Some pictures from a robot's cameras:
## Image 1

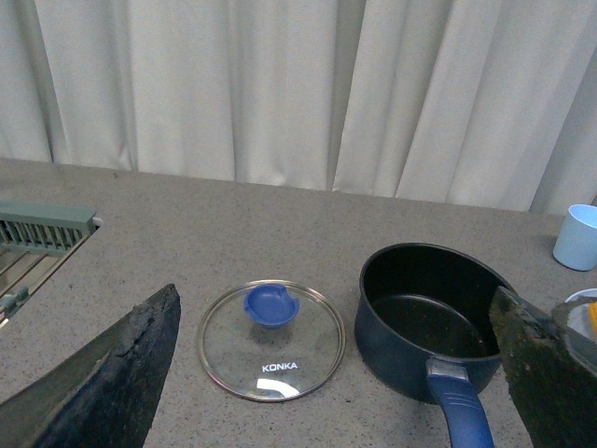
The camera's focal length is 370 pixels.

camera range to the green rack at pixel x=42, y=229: 616mm.
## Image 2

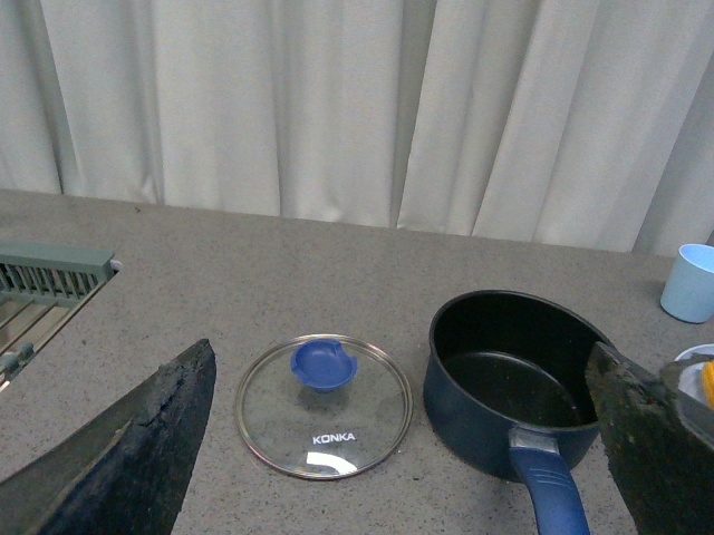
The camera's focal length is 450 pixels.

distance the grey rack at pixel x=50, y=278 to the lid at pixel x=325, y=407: 466mm.
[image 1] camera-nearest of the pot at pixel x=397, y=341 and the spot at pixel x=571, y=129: The pot at pixel x=397, y=341.
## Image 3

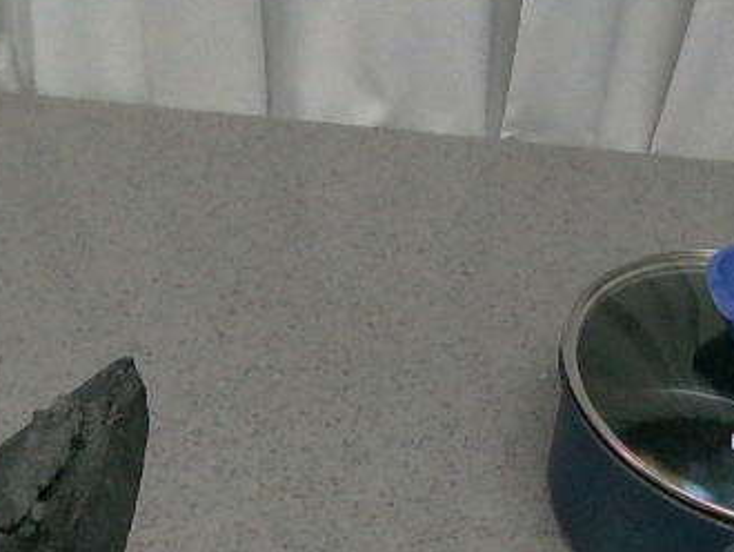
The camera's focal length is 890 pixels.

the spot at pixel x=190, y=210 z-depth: 625mm.
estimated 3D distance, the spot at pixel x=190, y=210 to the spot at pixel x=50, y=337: 145mm.
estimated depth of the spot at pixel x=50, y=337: 520mm.
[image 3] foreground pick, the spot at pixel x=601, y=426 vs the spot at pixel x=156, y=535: The spot at pixel x=601, y=426.
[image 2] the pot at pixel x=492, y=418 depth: 325mm.
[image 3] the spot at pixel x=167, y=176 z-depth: 660mm.
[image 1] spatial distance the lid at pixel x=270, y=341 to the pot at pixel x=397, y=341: 152mm.
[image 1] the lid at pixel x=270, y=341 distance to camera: 419mm.
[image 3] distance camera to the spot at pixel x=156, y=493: 428mm.
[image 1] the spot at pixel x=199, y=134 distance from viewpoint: 695mm.
